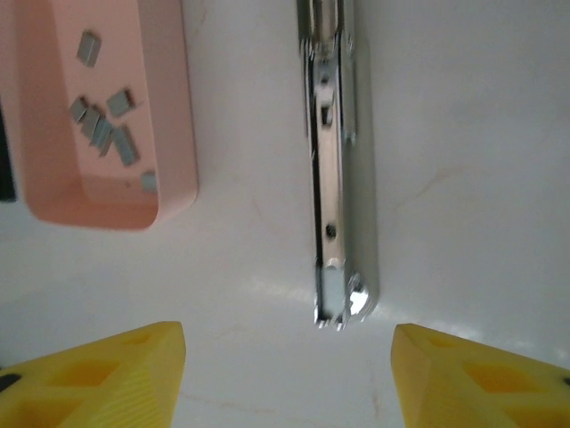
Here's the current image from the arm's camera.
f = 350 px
Compute the depth of the point at x=109, y=273 in camera coordinates. Answer: About 11.6 inches
What is the distance between the camera and the point at x=492, y=402? Answer: About 2.2 inches
Could you check if the point at x=207, y=267 is closer to the camera than 4 inches? Answer: No
Report the depth value at the point at x=132, y=94. Answer: About 9.4 inches
